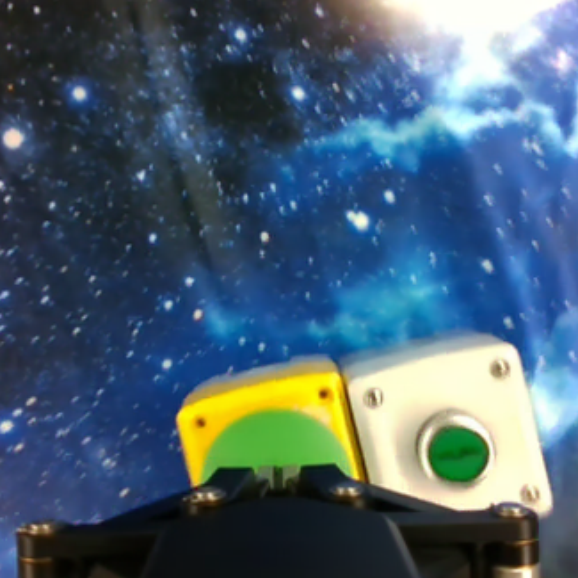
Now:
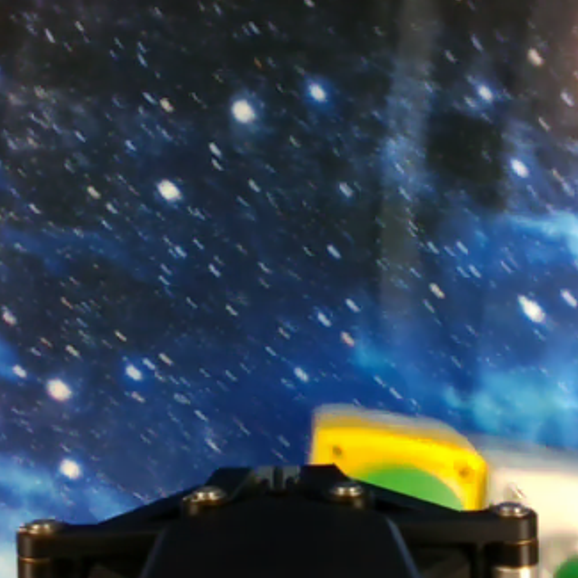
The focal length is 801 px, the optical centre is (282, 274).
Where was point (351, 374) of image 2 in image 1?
[215, 345]
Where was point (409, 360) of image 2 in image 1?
[266, 312]
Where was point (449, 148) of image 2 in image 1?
[224, 99]
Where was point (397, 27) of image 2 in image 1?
[129, 2]
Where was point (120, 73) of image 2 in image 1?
out of view
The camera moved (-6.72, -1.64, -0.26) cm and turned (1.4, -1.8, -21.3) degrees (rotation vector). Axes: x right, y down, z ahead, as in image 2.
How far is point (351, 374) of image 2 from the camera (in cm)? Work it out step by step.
Match in image 1: (215, 345)
Lens distortion: small
Without the rotation = (215, 345) rotated by (-1.4, 1.8, 21.3) degrees = (215, 340)
Parallax in x = 215 − 351 = -136 px
Pixels from centre = 215 − 282 = -67 px
Depth = (focal length × move right − pixels from centre × move ahead) / parallax = (801 × (-6.72) − (-67) × (-0.26)) / (-136) = (-5382.72 − 17.42) / (-136) = -5400.14 / (-136) = 39.7 cm
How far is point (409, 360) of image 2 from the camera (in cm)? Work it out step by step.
Match in image 1: (266, 312)
Lens distortion: small
Without the rotation = (266, 312) rotated by (-1.4, 1.8, 21.3) degrees = (274, 327)
Parallax in x = 274 − 409 = -135 px
Pixels from centre = 274 − 282 = -8 px
Depth = (focal length × move right − pixels from centre × move ahead) / parallax = (801 × (-6.72) − (-8) × (-0.26)) / (-135) = (-5382.72 − 2.08) / (-135) = -5384.8 / (-135) = 39.9 cm
